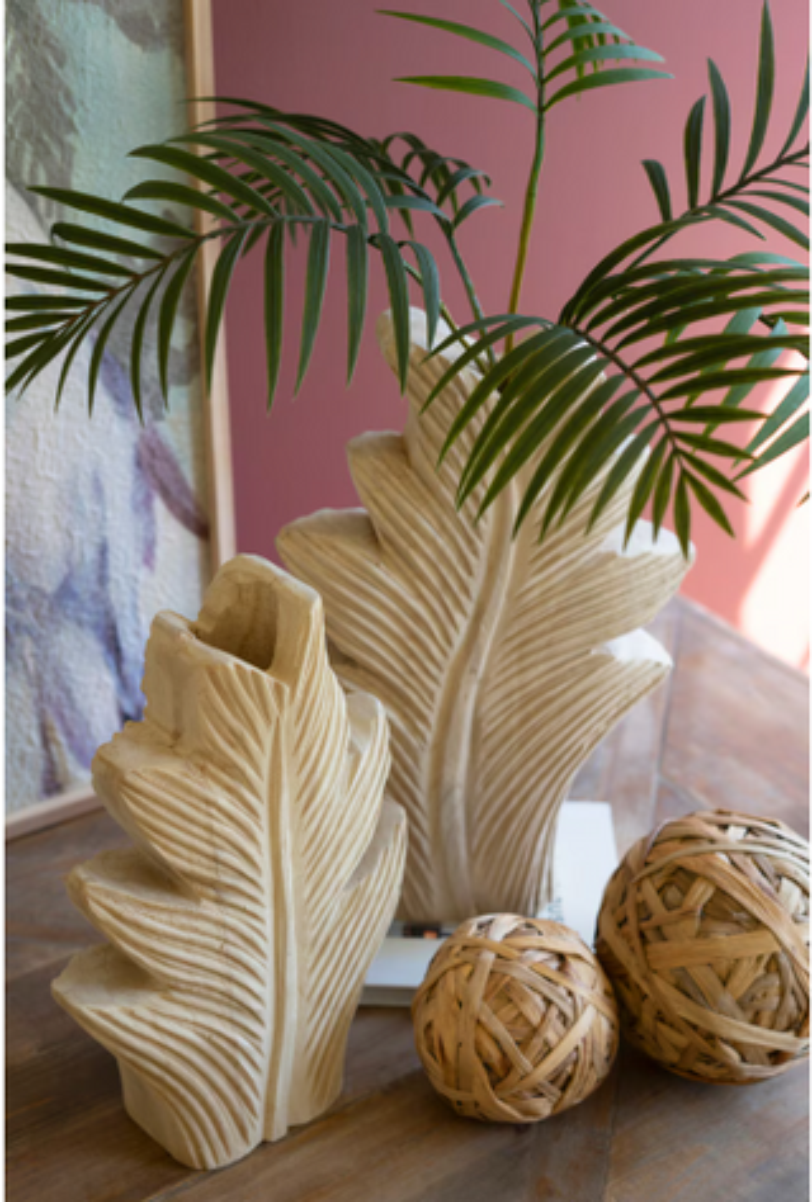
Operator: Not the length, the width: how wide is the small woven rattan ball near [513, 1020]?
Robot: 10.6 cm.
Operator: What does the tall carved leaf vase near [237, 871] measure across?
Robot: 15.9 cm.
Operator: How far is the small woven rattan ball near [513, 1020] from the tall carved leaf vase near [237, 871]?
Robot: 15.9 cm.
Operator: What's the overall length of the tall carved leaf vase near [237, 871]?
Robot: 29.4 cm.
